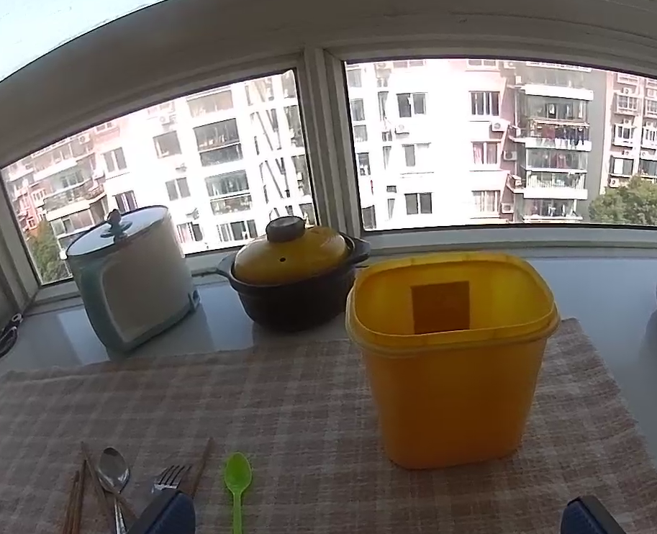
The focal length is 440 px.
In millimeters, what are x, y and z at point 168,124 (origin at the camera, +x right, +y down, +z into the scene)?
(-265, -246, 677)

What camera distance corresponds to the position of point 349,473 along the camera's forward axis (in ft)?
1.11

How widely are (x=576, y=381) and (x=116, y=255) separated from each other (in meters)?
0.56

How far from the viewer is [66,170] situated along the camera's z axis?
72.3 centimetres

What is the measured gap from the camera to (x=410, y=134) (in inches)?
25.83

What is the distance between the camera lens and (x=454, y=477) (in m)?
0.32

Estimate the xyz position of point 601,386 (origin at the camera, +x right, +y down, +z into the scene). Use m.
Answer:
(0.270, 0.108, 0.367)

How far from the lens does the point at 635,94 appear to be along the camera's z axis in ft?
1.86

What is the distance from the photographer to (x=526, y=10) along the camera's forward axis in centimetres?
48.7

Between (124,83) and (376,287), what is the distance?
0.53 metres

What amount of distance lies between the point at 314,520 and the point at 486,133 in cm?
59.0

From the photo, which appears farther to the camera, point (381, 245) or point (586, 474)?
point (381, 245)

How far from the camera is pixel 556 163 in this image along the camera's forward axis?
64.6 centimetres

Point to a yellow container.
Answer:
(447, 360)

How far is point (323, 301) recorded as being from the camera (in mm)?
529

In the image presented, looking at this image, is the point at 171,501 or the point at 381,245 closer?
the point at 171,501

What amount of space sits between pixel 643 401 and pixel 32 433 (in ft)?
2.33

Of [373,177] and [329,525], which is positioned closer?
[329,525]
